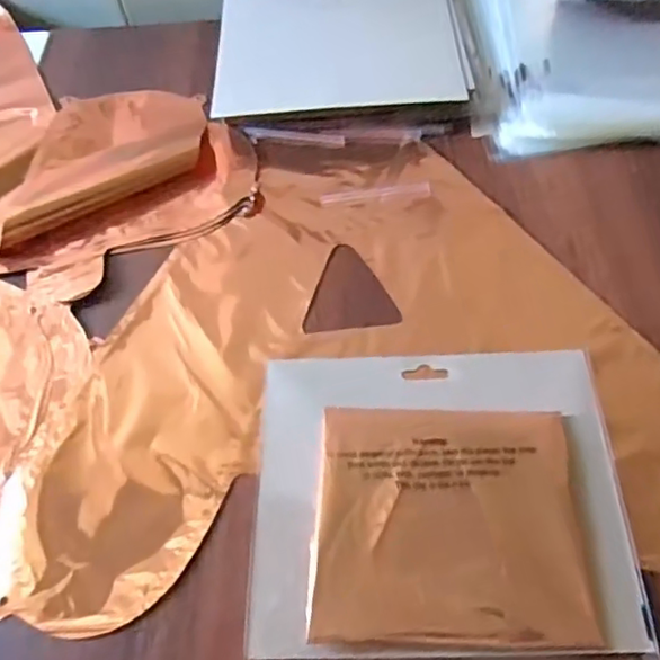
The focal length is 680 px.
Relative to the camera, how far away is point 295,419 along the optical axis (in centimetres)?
40.4

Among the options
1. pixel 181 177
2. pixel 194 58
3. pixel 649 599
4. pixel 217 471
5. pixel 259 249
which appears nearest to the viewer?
pixel 649 599

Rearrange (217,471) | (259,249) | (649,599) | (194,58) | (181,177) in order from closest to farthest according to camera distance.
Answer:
(649,599), (217,471), (259,249), (181,177), (194,58)

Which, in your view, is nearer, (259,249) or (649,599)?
(649,599)

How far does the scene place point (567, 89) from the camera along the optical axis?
507 mm

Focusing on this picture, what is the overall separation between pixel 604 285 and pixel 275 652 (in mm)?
293

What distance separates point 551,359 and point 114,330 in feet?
0.907

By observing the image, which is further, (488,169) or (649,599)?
(488,169)

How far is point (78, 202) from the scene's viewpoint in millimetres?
506

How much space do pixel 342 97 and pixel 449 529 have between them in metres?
0.433

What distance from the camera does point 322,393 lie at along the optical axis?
413mm

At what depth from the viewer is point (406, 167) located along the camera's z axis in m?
0.507

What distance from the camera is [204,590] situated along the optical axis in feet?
1.190

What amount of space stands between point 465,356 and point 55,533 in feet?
0.831

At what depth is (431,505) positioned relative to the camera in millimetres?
366

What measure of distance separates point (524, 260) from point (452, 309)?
62 mm

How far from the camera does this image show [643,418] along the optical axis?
384 millimetres

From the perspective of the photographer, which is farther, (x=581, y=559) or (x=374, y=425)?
(x=374, y=425)

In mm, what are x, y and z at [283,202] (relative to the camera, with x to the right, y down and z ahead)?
(-34, -94, 497)

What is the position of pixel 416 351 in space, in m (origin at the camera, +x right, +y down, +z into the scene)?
(0.054, 0.013, 0.427)

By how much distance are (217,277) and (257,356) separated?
0.070 meters

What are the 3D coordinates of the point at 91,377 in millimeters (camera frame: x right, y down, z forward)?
(-148, 29, 432)
